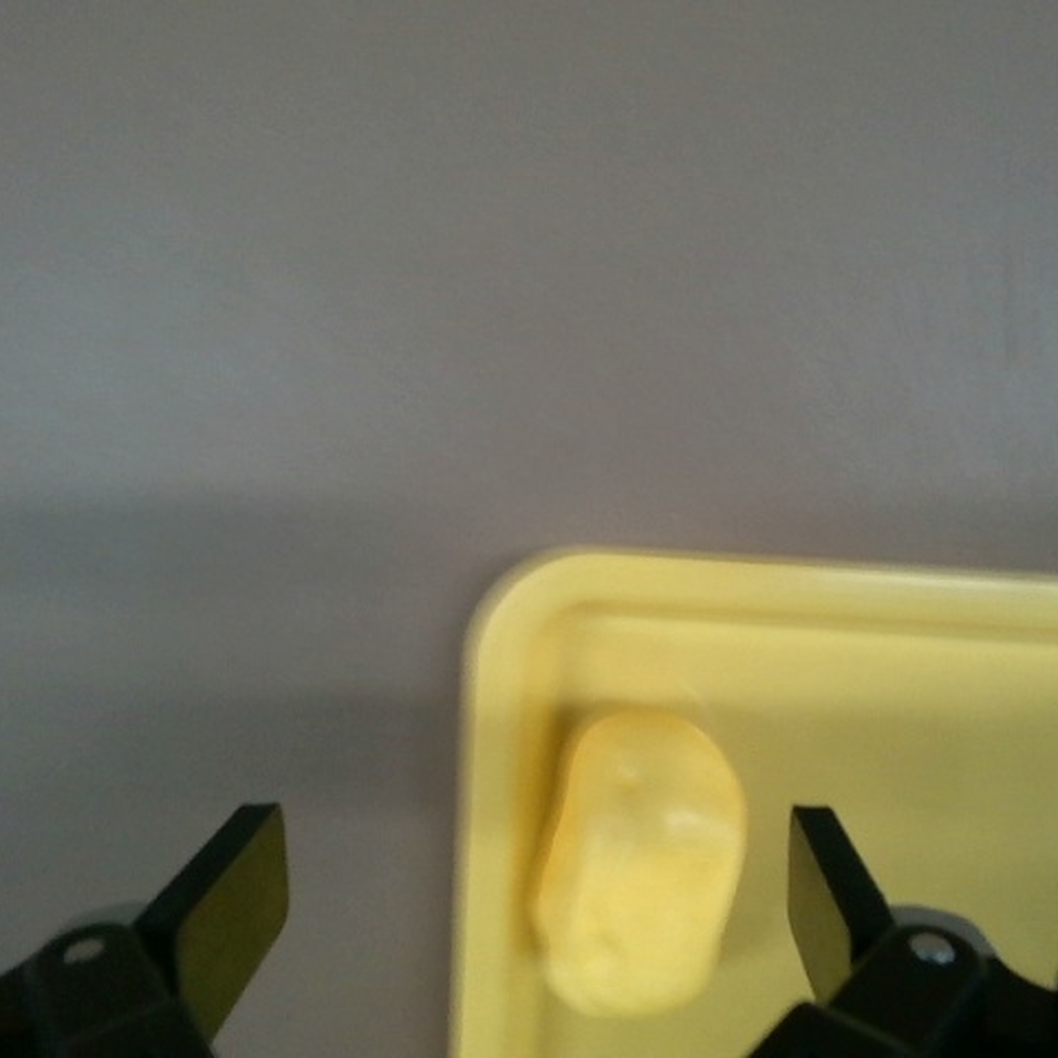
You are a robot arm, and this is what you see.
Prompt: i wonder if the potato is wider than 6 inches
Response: No.

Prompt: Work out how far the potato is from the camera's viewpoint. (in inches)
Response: 10.0

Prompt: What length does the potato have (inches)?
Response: 3.8

